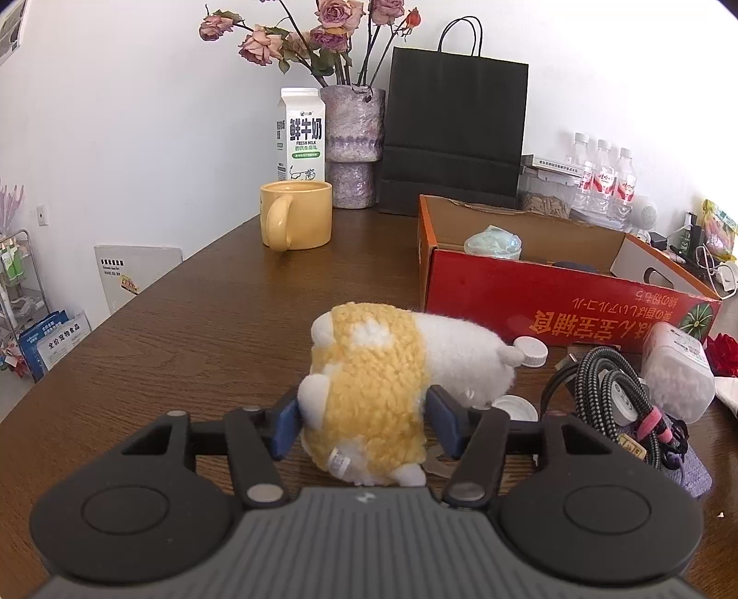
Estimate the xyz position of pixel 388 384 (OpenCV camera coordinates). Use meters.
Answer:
(0.007, 0.027, 0.120)

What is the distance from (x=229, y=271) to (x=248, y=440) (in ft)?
1.045

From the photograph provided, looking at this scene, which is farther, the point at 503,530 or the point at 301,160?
the point at 301,160

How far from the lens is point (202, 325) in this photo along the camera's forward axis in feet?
0.872

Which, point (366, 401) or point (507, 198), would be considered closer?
point (366, 401)

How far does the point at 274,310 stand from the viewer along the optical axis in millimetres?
292

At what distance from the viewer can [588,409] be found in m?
0.127

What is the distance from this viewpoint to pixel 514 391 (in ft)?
0.700

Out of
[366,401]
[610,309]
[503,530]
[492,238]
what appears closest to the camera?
[503,530]

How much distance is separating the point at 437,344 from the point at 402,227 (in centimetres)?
43.2

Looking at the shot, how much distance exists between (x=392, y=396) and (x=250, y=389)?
12.2 centimetres

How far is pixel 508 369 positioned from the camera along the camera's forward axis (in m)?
0.159

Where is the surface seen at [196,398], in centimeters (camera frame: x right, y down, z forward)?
(-10.7, 5.7, 19.2)

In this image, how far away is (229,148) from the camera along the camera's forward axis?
715 millimetres

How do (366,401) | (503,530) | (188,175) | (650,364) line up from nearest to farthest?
(503,530) < (366,401) < (650,364) < (188,175)

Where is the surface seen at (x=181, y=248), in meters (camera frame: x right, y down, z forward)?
(-0.525, -0.169, 0.863)

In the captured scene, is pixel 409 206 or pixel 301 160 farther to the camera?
pixel 409 206

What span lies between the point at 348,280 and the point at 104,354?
24.6 cm

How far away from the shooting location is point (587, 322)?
0.795ft

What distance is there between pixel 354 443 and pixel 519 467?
10.3cm

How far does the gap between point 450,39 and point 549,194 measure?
0.381 m

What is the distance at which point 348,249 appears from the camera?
440 mm

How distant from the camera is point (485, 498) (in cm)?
5.6
